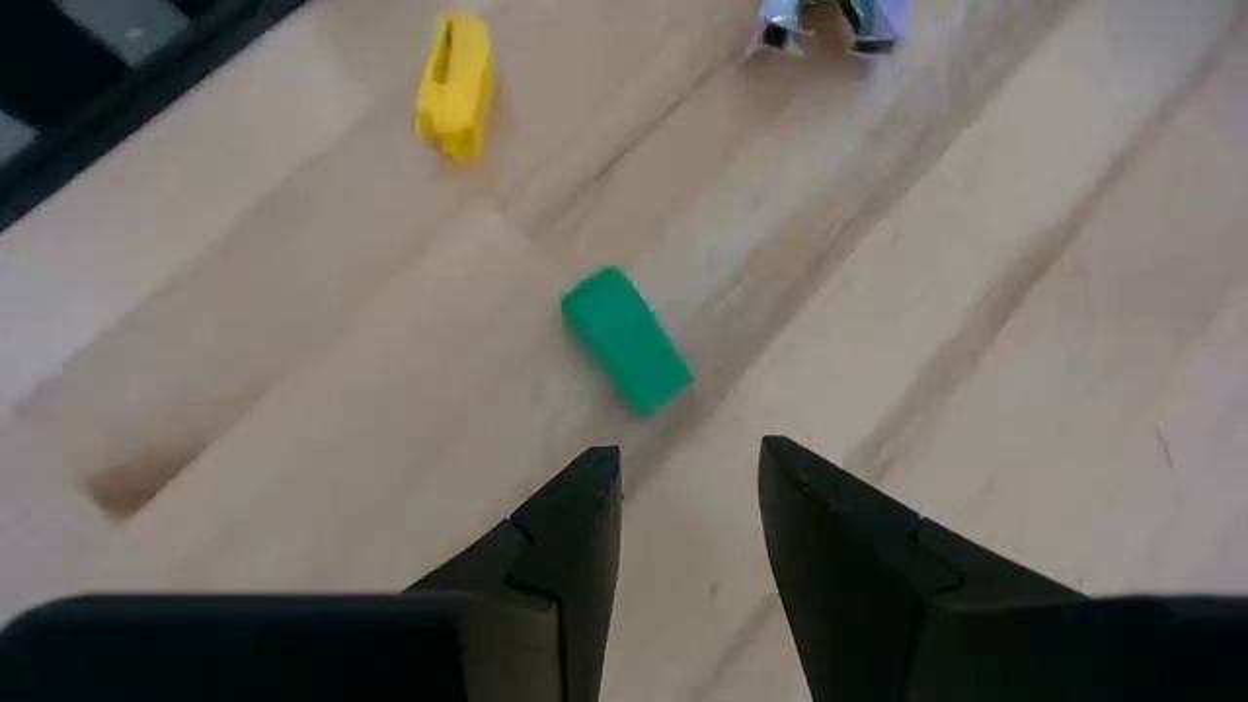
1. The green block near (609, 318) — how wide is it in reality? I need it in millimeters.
19 mm
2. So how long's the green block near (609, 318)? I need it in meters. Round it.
0.04 m
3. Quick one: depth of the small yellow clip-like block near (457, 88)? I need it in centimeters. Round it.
18 cm
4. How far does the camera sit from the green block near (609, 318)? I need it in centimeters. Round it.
16 cm
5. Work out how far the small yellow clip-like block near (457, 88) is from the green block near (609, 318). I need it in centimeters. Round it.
8 cm
